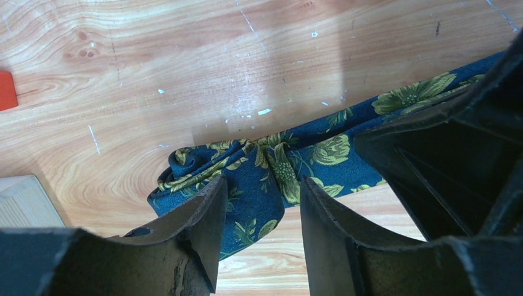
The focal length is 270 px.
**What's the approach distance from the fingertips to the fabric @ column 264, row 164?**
0.009 m.

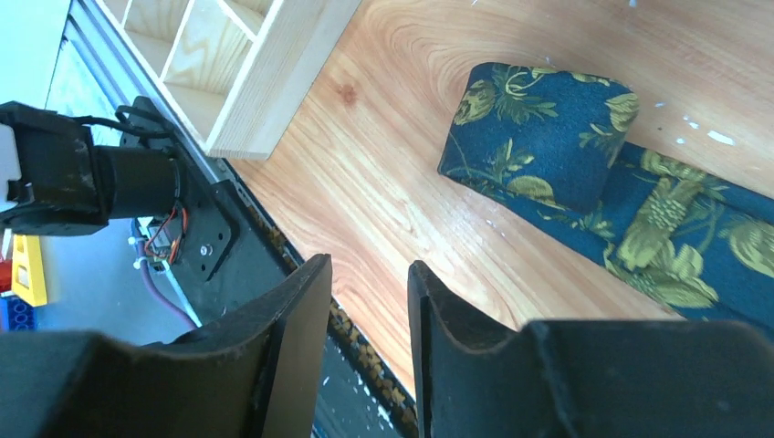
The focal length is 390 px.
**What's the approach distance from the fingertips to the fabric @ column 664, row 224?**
0.018 m.

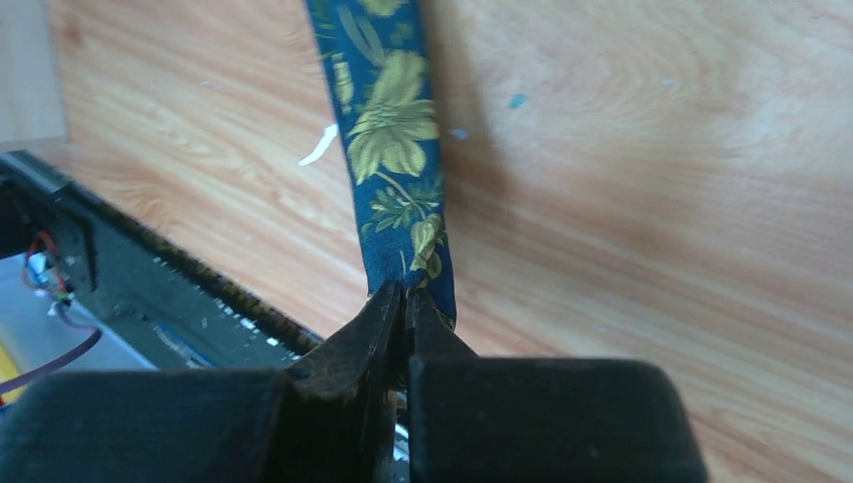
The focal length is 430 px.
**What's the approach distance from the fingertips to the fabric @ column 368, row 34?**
0.074 m.

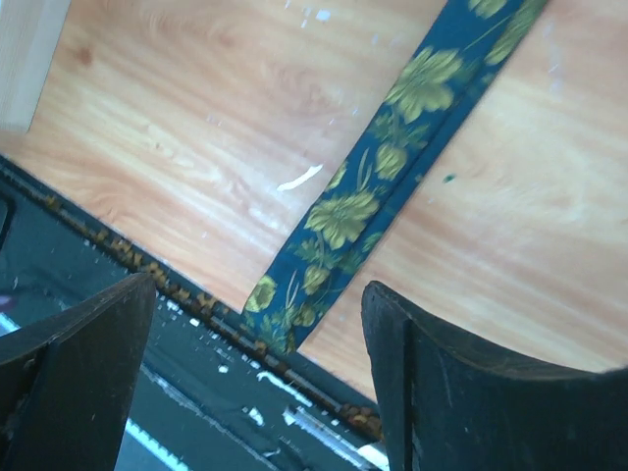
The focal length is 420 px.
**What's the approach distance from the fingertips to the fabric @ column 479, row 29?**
0.154 m.

